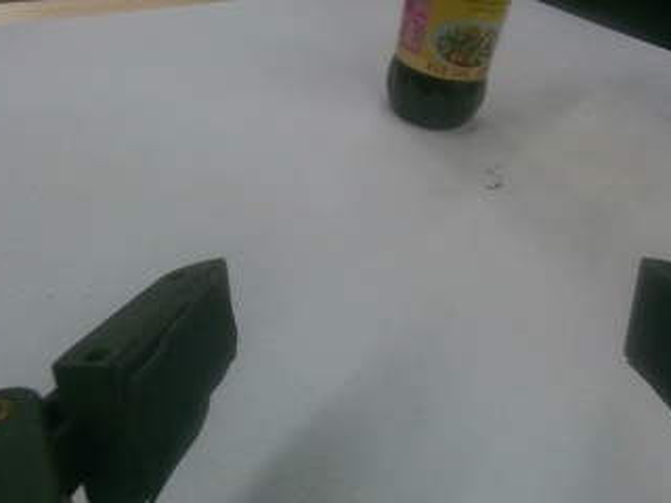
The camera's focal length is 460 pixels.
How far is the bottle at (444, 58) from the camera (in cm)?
27.6
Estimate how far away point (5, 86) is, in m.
0.252
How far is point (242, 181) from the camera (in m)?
0.227
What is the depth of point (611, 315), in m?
0.203
